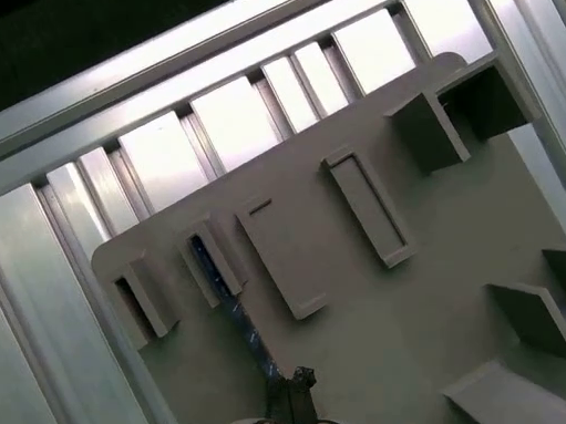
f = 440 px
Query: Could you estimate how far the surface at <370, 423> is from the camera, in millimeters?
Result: 211 millimeters
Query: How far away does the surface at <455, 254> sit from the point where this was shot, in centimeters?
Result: 21.6 centimeters
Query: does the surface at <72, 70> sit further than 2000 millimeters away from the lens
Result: No
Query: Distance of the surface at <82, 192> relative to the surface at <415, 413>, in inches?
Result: 7.7 inches
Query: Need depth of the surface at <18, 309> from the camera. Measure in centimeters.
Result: 20.5 centimeters
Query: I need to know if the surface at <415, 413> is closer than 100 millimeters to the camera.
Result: No
